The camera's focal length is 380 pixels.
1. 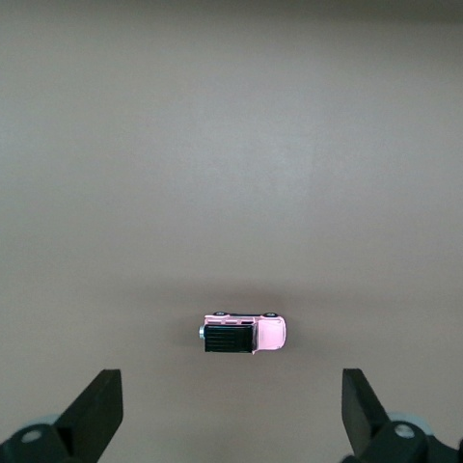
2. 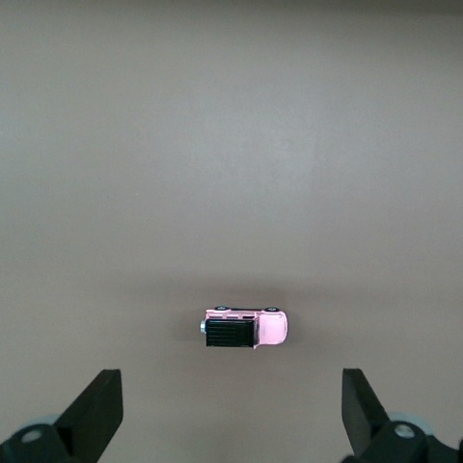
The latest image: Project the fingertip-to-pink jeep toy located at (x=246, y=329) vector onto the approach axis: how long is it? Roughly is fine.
38 cm.
